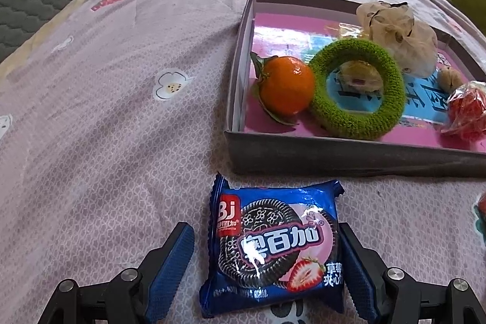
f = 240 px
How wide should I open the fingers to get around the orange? About 34mm.
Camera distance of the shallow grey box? About 125mm.
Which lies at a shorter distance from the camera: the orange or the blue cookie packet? The blue cookie packet.
